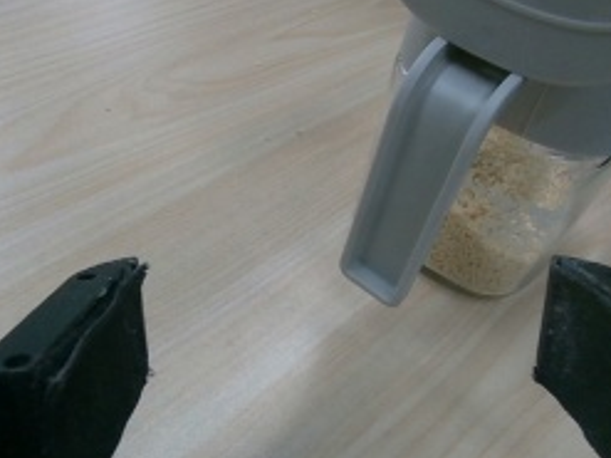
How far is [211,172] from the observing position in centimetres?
22.0

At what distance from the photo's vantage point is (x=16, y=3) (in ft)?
0.946

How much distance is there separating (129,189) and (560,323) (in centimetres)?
16.3

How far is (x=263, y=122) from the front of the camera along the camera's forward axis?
0.808ft

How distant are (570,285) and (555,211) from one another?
0.081 meters

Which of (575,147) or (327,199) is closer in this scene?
(575,147)

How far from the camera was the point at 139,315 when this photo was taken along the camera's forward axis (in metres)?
0.095

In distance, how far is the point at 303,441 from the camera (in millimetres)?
149

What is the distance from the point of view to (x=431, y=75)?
12.6 centimetres

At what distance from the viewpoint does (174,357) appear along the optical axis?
16.2 cm

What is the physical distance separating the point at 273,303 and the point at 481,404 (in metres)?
0.073

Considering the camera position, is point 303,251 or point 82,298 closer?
point 82,298

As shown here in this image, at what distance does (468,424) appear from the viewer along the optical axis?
159 mm

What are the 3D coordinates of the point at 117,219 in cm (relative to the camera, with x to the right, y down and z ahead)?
(-6.9, -0.3, 19.6)

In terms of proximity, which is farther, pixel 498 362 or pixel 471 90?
pixel 498 362

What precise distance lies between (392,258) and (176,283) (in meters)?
0.074

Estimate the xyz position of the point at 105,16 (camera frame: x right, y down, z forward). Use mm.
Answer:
(-108, -114, 292)

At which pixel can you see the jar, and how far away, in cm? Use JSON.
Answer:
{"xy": [505, 216], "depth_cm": 16.5}
